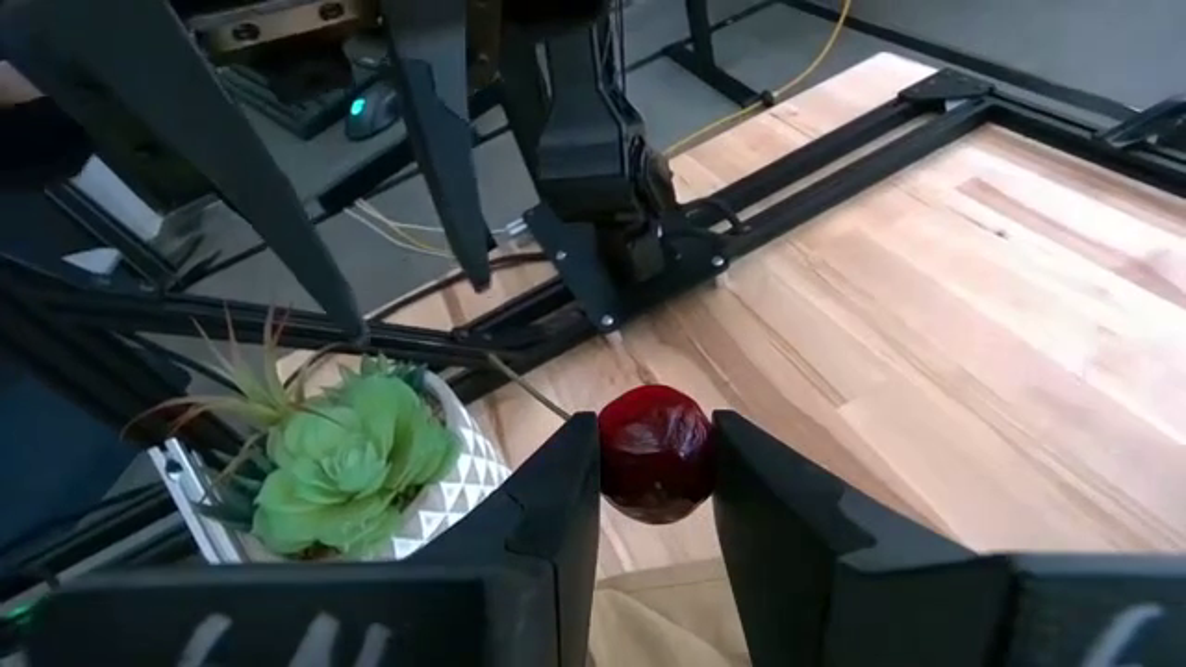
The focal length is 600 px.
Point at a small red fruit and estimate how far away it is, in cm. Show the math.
Pixel: (653, 423)
Edge pixels: (656, 386), (656, 523)
Size in the image = 523 - 386 = 137 px
True size ≈ 2.4 cm
Depth = focal length × true size / size in the image = 600 × 2.4 / 137 = 10.5 cm
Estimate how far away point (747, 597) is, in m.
0.08
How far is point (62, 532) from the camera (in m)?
0.50
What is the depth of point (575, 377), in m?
0.49
